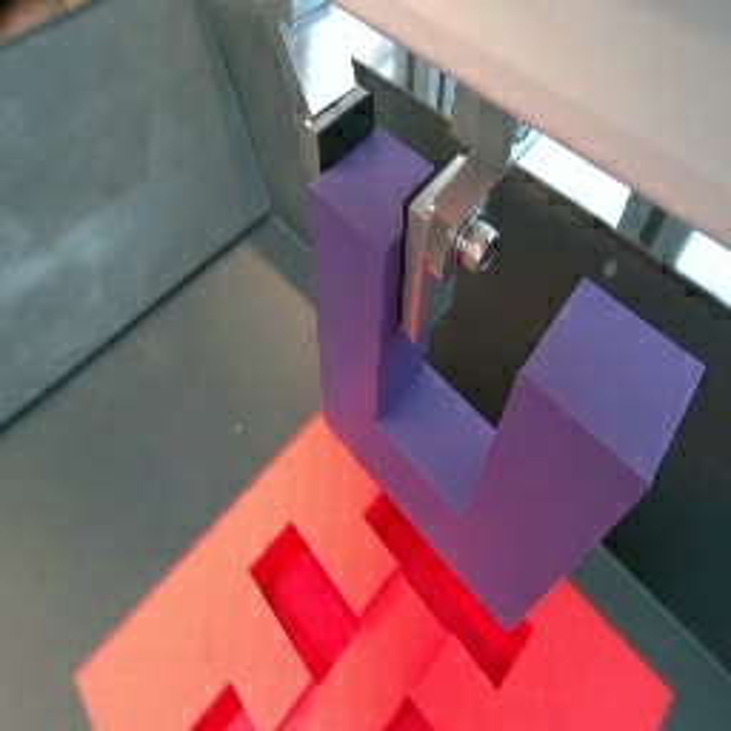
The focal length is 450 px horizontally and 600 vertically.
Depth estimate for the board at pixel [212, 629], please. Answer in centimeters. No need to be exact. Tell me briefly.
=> Roughly 26 centimeters.
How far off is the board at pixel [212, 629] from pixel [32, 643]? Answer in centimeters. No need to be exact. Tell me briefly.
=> Around 16 centimeters.
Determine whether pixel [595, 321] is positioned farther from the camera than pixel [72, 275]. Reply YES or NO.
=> NO
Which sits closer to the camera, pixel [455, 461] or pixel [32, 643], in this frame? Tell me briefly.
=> Pixel [455, 461].
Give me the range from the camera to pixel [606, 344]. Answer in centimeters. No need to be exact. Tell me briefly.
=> 10 centimeters from the camera.
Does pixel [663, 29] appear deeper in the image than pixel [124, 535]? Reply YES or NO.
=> NO
